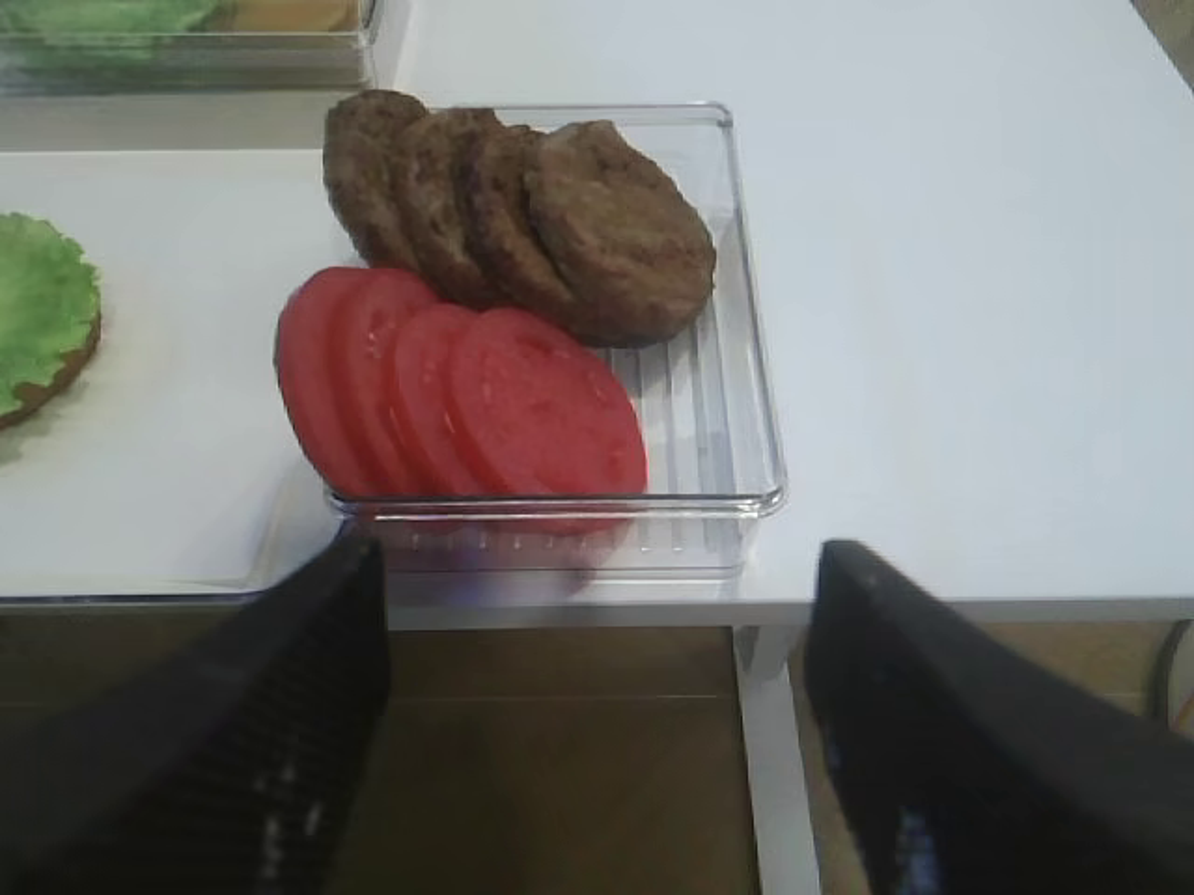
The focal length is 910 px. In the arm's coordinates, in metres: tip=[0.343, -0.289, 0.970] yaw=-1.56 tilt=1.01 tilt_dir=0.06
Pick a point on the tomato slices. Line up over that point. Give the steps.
Tomato slices: at (469, 401)
Going straight down, the gripper lands at: (636, 849)
Offset right in the image ≈ -0.047 m
Offset up in the image ≈ 0.114 m
Image right, in the arm's axes = (cos(yaw), sin(yaw)) = (cos(-1.56), sin(-1.56)) = (0.011, -1.000)
Image up, in the arm's axes = (-sin(yaw), cos(yaw)) = (1.000, 0.011)
Move = offset right × image right + offset up × image up = -0.047 × (0.011, -1.000) + 0.114 × (1.000, 0.011) = (0.113, 0.048) m
Target = tip + move = (0.343, -0.289) + (0.113, 0.048) = (0.456, -0.241) m
Distance to move = √(0.113² + 0.048²) = 0.123 m
Lined up to begin with (within 0.02 m)? 0.123 ≥ 0.02, so no
